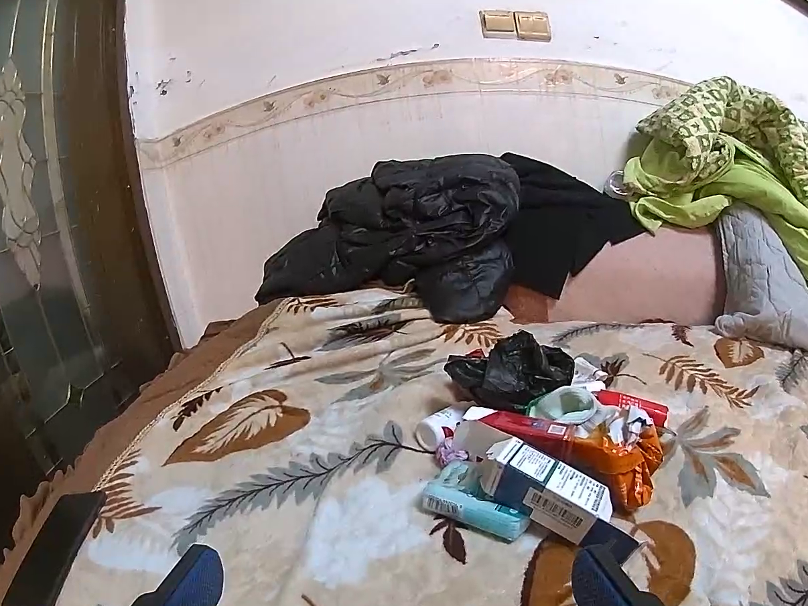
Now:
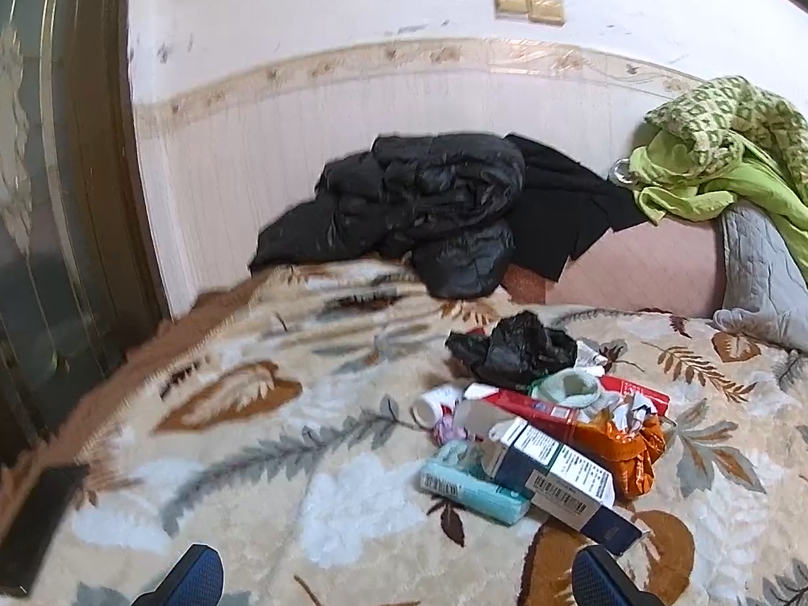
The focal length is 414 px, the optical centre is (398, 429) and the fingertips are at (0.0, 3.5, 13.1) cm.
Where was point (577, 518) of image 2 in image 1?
[575, 532]
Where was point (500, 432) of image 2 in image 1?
[496, 452]
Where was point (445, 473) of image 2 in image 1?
[446, 493]
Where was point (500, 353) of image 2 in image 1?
[497, 375]
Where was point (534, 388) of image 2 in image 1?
[532, 406]
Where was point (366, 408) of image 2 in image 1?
[371, 434]
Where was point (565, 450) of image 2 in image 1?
[560, 467]
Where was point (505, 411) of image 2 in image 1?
[502, 431]
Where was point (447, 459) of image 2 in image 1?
[449, 480]
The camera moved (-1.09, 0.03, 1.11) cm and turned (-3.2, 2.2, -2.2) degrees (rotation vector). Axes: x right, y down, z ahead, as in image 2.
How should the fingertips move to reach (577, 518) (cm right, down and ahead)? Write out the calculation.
Same point in image 1: (575, 532)
Lens distortion: large, but it mostly cancels out here
Corrected for the turn = (575, 532) rotated by (3.2, -2.2, 2.2) degrees = (551, 513)
Disparity in x = 551 - 577 = -26 px
Pixels from centre = 551 - 398 = 153 px
Depth = (focal length * move right - pixels from centre * move ahead) / disparity = (414 * (-1.09) - 153 * 1.11) / (-26) = (-451.26 - 169.83) / (-26) = -621.09 / (-26) = 23.9 cm
Right of the camera ~ 11.3 cm
Down from the camera ~ 5.6 cm
From the fingertips = (right, down, depth) - fingertips = (11.3, 5.6, 23.9) - (0.0, 3.5, 13.1) = (11.3, 2.1, 10.8) cm
Between the fingers? no
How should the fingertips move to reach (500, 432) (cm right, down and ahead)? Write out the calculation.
Same point in image 1: (496, 452)
Lens distortion: small
Corrected for the turn = (496, 452) rotated by (3.2, -2.2, 2.2) degrees = (479, 432)
Disparity in x = 479 - 500 = -21 px
Pixels from centre = 479 - 398 = 81 px
Depth = (focal length * move right - pixels from centre * move ahead) / disparity = (414 * (-1.09) - 81 * 1.11) / (-21) = (-451.26 - 89.91) / (-21) = -541.17 / (-21) = 25.8 cm
Right of the camera = (x - centre x) * depth / focal length = (500 - 398) * 25.8 / 414 = 6.4 cm
Down from the camera = (y - centre y) * depth / focal length = (432 - 429) * 25.8 / 414 = 0.2 cm
From the fingertips = (right, down, depth) - fingertips = (6.4, 0.2, 25.8) - (0.0, 3.5, 13.1) = (6.4, -3.3, 12.7) cm
Between the fingers? no
